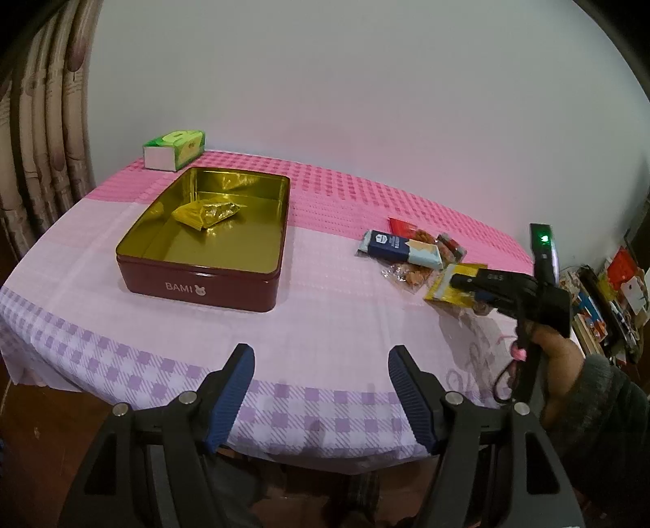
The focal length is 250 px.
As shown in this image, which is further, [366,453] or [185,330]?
[185,330]

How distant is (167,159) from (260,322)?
17.04 inches

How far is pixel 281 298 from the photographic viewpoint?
269 millimetres

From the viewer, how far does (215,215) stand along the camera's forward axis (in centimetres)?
32.4

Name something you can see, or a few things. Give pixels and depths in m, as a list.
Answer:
- tin (203, 280): 0.214 m

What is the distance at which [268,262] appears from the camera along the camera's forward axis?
302 millimetres

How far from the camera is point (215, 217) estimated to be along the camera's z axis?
323 millimetres

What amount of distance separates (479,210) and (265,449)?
0.771 meters

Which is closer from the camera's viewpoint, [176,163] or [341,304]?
[341,304]

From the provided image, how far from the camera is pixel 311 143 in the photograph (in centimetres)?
54.3

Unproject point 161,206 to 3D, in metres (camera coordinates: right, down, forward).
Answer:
(-0.216, -0.099, 0.278)

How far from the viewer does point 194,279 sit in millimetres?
211

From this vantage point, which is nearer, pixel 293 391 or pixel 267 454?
pixel 267 454

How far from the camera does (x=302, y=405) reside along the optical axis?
18.9cm

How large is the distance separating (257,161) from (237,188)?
0.207 m

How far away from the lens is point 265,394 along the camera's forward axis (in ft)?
0.618

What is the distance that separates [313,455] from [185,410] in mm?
150

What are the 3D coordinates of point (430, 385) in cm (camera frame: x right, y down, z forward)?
(4.0, 3.8, 7.9)
